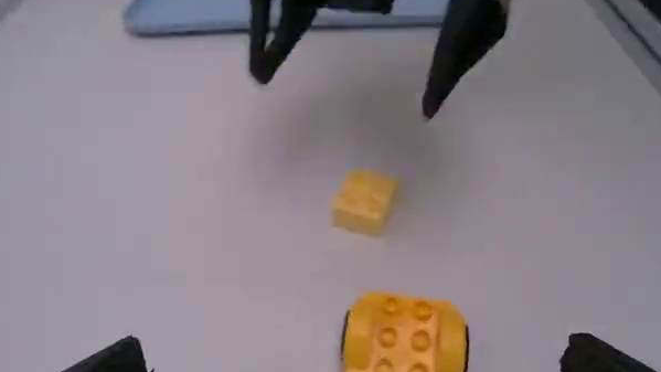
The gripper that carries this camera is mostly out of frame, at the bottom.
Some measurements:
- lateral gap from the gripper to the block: Right: 0.6 cm
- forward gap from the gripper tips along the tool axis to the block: 17.3 cm
